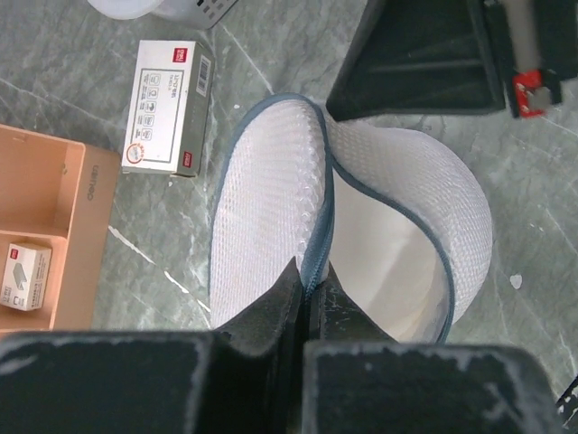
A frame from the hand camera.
true length of the small white box at (26,268) (centimeters) ... 5.7
